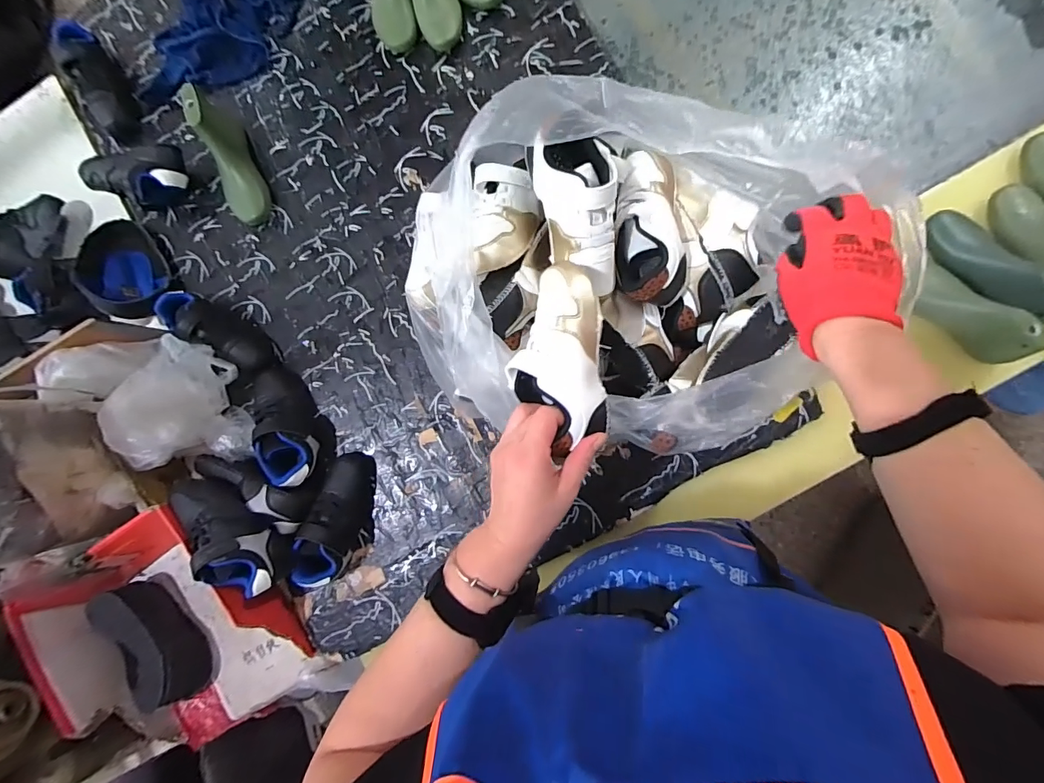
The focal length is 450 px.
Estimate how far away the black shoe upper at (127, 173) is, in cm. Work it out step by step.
Edge pixels: (81, 179), (183, 156)
Actual size ≈ 16.0 cm
Size in the image = √((183 - 81)² + (179 - 156)²) = 105 px
Distance from the camera = focal length × actual size / size in the image = 450 × 16.0 / 105 = 68.6 cm
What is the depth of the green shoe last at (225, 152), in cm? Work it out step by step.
Edge pixels: (188, 83), (259, 226)
Actual size ≈ 23.8 cm
Size in the image = √((259 - 188)² + (226 - 83)²) = 160 px
Distance from the camera = focal length × actual size / size in the image = 450 × 23.8 / 160 = 66.9 cm
